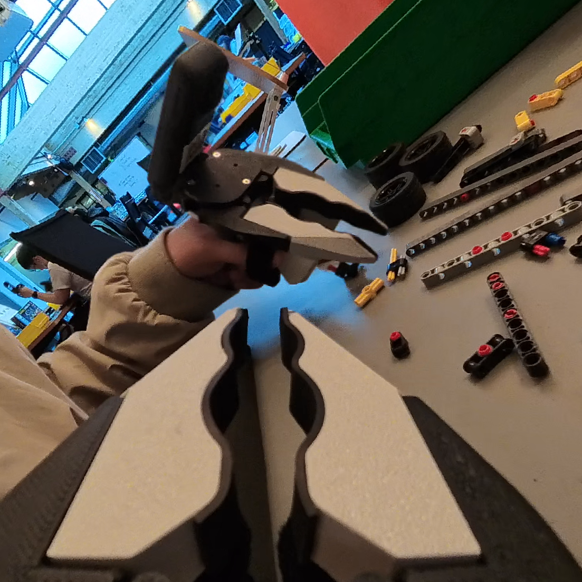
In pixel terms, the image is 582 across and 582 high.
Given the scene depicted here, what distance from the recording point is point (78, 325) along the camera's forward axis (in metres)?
3.338

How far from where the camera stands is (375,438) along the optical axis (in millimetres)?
81

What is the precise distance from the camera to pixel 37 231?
3.954 feet

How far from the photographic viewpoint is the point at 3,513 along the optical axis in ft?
0.204

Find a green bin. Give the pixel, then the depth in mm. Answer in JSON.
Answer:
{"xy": [448, 44], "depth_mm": 465}

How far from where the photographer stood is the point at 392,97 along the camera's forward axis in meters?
0.477

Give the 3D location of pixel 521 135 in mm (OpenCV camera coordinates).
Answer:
(150, -98, 312)

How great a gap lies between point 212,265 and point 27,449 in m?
0.198

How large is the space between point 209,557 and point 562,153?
12.26 inches

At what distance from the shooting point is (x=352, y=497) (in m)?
0.068

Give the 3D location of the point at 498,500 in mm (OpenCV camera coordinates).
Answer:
(35, 36, 69)

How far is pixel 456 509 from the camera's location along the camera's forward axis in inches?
2.63

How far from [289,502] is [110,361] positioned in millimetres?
246

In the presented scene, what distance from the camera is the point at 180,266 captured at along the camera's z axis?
0.372 metres
